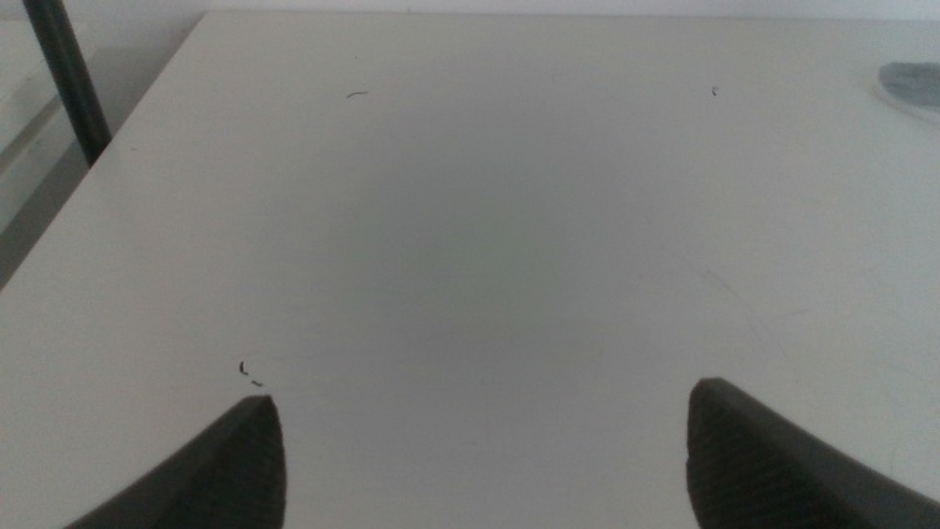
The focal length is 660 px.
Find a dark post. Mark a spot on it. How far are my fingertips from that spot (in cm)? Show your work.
Where the fingertips would meet: at (491, 438), depth ≈ 11.9 cm
Dark post: at (66, 80), depth ≈ 37.7 cm
Forward = object depth − fingertip depth = 37.7 − 11.9 = 25.8 cm
Right of the fingertips ≈ -23.1 cm
Down from the fingertips ≈ -13.6 cm
Total distance = √(forward² + right² + down²) = √(25.8² + (-23.1)² + (-13.6)²) = 37.2 cm
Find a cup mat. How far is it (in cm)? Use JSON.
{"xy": [914, 85], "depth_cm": 47.8}
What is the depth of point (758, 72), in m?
0.501
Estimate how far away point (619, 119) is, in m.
0.441
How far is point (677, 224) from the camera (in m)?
0.355
